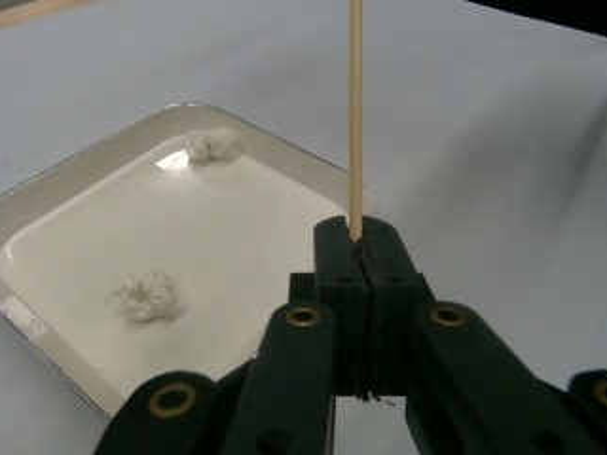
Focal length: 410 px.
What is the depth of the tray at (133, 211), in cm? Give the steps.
Real size ≈ 15.0 cm
Edges: (42, 353), (268, 134)
Size in the image = √((268 - 42)² + (353 - 134)²) = 315 px
Depth = focal length × real size / size in the image = 410 × 15.0 / 315 = 19.5 cm
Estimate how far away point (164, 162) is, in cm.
24.0
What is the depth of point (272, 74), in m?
0.316
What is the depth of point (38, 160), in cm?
24.2
